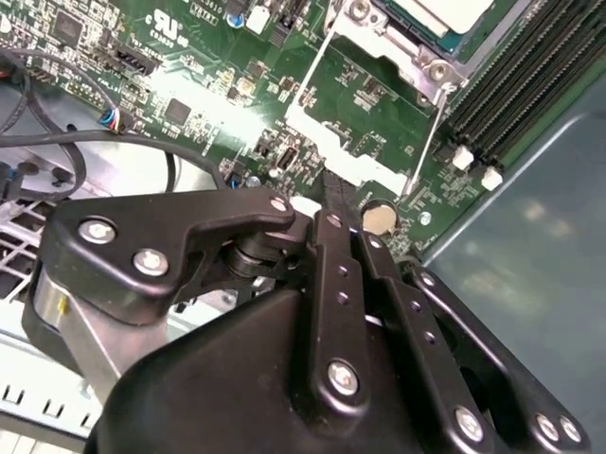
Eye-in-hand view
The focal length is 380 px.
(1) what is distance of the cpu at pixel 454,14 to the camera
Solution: about 15.9 centimeters
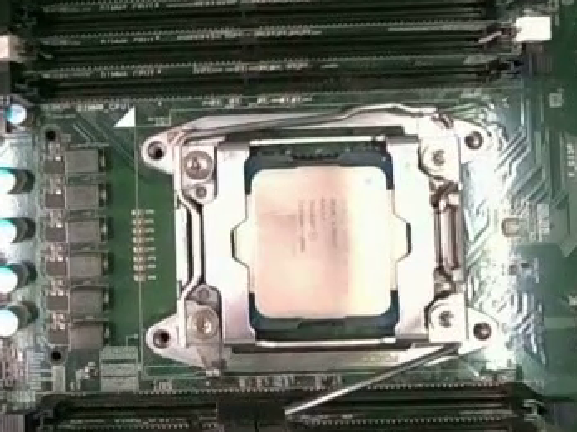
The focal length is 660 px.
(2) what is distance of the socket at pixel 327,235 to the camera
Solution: about 19.0 centimeters
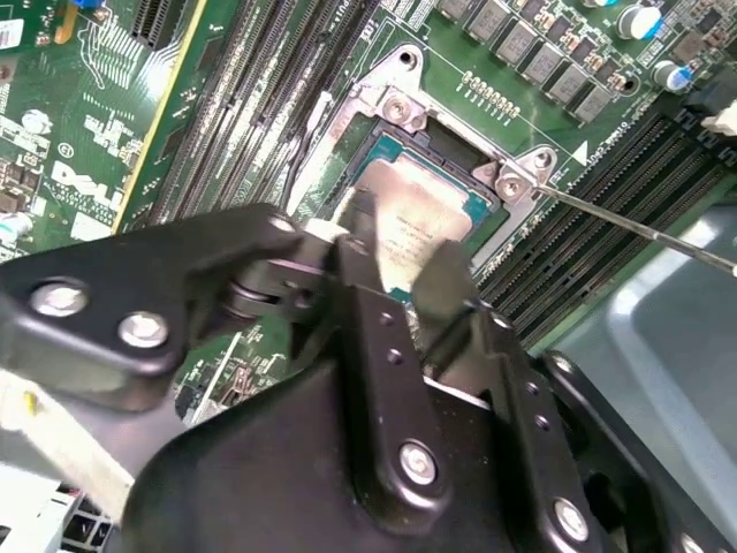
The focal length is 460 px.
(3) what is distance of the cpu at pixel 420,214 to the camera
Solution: about 15.7 centimeters
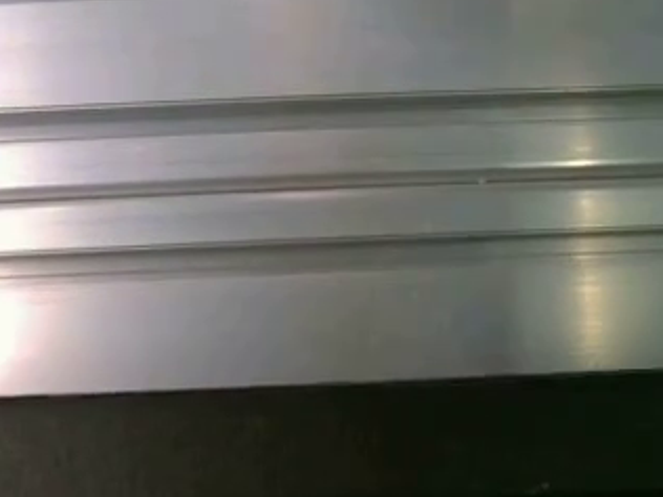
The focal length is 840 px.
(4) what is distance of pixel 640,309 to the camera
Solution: about 24.5 centimeters
